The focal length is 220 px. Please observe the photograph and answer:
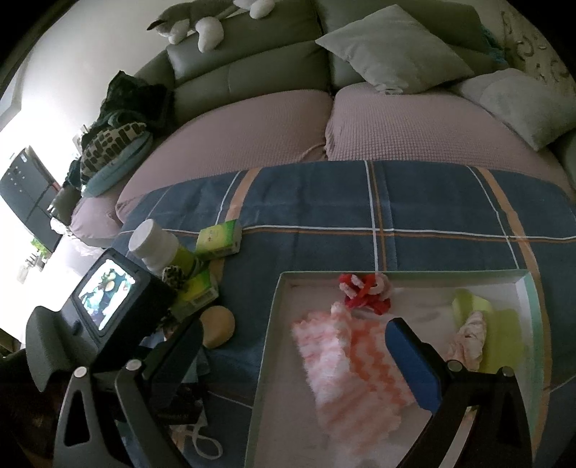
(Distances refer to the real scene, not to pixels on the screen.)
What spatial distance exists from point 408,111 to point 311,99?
34.9 cm

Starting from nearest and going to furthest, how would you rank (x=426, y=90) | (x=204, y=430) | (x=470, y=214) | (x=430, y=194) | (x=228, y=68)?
(x=204, y=430), (x=470, y=214), (x=430, y=194), (x=426, y=90), (x=228, y=68)

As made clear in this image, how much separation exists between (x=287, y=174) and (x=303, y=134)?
0.626 feet

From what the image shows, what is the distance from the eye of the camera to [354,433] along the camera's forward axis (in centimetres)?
13.0

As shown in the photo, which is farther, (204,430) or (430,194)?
(430,194)

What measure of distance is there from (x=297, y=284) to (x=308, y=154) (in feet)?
1.018

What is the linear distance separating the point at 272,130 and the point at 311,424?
572 mm

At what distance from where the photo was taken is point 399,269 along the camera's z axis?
21.8cm

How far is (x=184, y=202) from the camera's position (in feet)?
1.297

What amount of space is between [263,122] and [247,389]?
60.0cm

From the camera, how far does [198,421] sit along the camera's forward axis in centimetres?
16.7

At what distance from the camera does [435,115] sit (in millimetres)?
368

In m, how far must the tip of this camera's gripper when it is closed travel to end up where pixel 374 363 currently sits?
0.086

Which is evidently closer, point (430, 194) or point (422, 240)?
point (422, 240)

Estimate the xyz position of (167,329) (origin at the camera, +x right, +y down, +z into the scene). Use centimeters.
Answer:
(-15.8, 9.6, 23.7)

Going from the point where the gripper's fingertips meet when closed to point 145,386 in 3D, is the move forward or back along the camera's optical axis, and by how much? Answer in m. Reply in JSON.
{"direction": "back", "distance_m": 0.073}

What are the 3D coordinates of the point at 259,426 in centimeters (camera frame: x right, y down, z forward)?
(-3.1, 16.6, 16.4)

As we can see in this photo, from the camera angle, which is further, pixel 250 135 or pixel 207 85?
pixel 207 85

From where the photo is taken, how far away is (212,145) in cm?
52.6

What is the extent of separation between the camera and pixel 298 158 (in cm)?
42.1

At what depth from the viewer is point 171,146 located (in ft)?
2.072

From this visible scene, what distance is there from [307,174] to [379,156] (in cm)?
14.6

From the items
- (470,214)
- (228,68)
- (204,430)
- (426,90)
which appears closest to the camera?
(204,430)

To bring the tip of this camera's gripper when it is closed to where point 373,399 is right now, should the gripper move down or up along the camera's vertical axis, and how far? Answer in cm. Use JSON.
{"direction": "down", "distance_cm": 7.5}

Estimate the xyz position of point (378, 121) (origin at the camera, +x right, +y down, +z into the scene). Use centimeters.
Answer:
(19.4, -29.7, 40.7)

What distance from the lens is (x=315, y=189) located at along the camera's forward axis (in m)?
0.313

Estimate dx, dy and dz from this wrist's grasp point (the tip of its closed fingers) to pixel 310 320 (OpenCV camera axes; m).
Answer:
(0.017, 0.026, 0.071)
